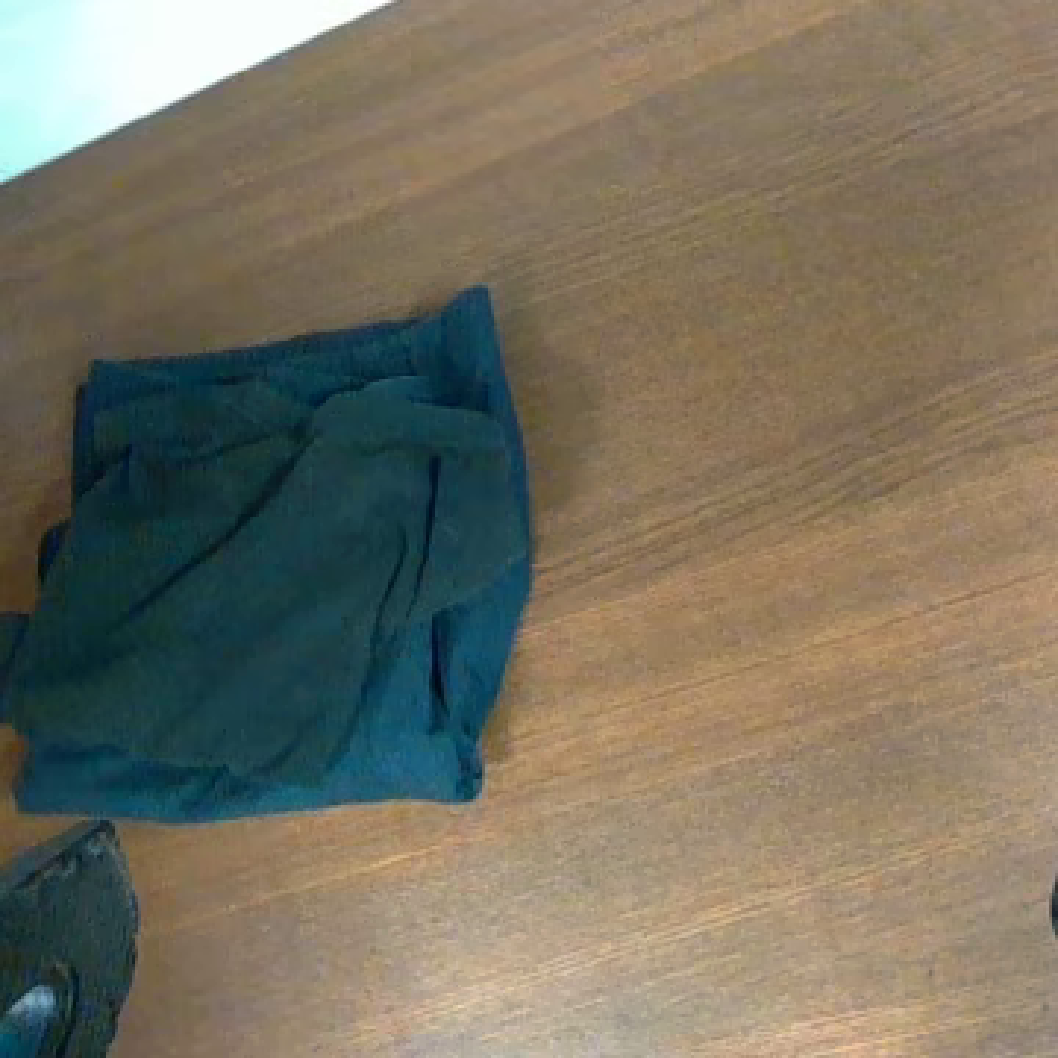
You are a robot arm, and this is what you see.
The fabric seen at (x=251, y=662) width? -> 9.4 in
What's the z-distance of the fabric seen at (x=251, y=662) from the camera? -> 17.6 in
